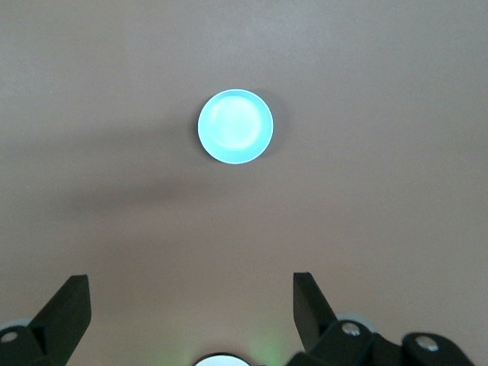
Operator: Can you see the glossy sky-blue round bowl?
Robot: Yes.
